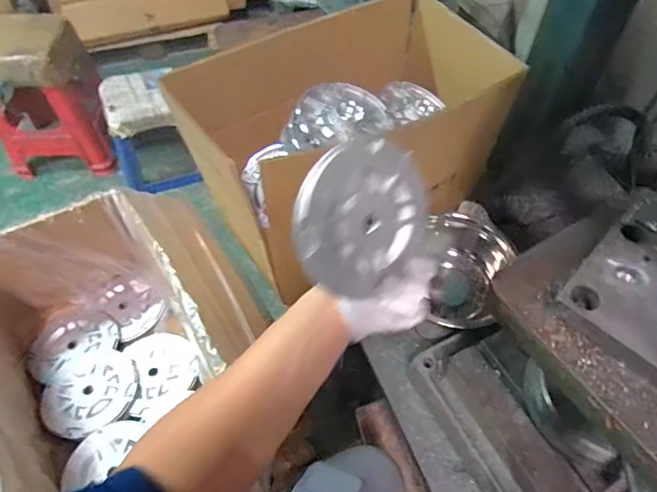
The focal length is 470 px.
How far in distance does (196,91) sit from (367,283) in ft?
1.605

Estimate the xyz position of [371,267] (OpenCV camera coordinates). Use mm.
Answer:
(39, 20, 413)

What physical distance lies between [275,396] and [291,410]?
0.022 meters

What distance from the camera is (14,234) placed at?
73.2 centimetres

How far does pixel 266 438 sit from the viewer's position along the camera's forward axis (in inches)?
15.66

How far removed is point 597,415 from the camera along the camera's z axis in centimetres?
37.4

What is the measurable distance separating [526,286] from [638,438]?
0.156 meters

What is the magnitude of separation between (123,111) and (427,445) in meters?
1.484

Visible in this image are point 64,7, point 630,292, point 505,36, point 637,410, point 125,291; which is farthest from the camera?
point 64,7

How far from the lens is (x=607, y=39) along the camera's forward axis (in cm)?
71.0

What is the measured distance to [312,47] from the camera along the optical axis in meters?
0.760

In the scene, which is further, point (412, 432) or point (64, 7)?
point (64, 7)

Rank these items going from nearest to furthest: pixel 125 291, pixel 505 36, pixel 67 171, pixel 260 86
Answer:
pixel 260 86 → pixel 125 291 → pixel 505 36 → pixel 67 171

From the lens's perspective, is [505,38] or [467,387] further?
[505,38]

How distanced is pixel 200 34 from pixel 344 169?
210.2 centimetres

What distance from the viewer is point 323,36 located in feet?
2.470

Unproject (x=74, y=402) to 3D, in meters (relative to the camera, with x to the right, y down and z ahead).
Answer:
(-0.389, 0.242, 0.760)

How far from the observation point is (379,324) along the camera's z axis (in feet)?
1.411

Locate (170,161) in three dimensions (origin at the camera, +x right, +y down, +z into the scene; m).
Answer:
(-0.610, -0.331, 1.884)

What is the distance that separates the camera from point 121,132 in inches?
63.98

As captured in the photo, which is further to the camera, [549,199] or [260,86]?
[549,199]

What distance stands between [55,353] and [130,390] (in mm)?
161

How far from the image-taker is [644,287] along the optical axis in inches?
16.14
